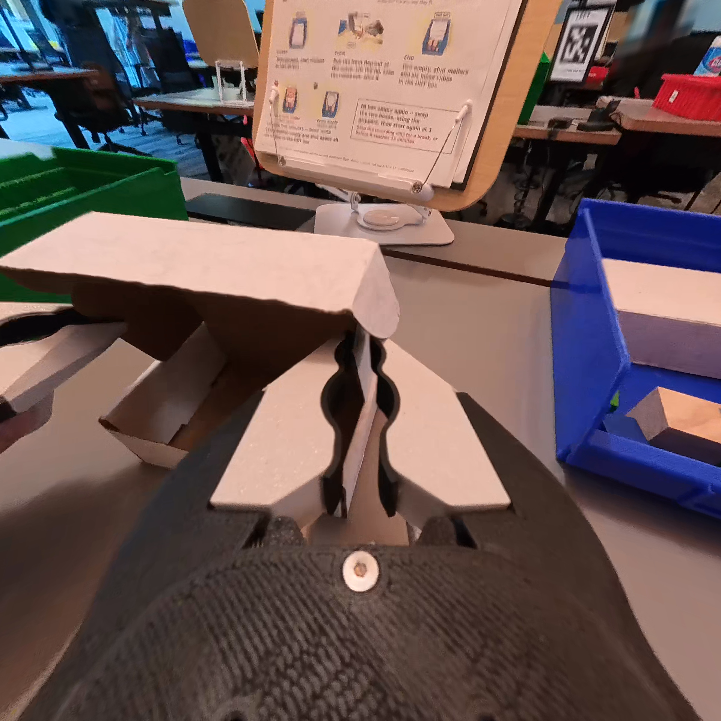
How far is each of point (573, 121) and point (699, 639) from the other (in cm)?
178.7

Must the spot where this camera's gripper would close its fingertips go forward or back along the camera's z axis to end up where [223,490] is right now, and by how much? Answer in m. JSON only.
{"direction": "back", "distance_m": 0.087}

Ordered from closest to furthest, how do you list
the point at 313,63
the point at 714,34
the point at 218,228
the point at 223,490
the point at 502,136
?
the point at 223,490
the point at 218,228
the point at 502,136
the point at 313,63
the point at 714,34

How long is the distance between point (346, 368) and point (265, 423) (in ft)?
0.19

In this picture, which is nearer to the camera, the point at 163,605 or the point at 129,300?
the point at 163,605

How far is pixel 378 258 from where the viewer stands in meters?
0.12

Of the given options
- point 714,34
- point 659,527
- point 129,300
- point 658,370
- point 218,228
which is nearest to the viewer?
point 218,228

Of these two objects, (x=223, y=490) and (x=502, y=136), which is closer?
(x=223, y=490)

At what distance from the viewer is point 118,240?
0.13 meters

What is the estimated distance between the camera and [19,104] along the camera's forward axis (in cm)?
465.7

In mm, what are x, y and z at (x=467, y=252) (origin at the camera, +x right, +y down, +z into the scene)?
(162, -163, 459)

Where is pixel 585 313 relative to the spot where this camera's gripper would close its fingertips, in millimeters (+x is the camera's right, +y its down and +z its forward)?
(174, -22, 81)

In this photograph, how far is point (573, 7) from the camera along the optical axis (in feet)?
5.35

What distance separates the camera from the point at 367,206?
56.6 cm

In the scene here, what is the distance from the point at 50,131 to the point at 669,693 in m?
6.42

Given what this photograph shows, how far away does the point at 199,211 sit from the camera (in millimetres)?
544

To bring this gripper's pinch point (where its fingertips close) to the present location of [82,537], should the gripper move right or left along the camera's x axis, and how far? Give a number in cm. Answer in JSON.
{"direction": "left", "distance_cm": 16.9}

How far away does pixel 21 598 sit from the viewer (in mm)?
164

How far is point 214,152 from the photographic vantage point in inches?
85.65

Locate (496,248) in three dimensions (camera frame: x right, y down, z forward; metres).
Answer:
(0.213, -0.175, 0.474)

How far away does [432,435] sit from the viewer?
8.0cm

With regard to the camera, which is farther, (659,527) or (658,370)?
(658,370)

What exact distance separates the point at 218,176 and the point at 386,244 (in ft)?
7.95

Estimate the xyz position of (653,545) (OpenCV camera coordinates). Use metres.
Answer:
(0.183, 0.115, 0.189)

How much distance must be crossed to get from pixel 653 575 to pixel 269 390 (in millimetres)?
247

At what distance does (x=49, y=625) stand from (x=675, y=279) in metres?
0.55

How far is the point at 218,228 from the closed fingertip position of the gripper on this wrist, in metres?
0.08
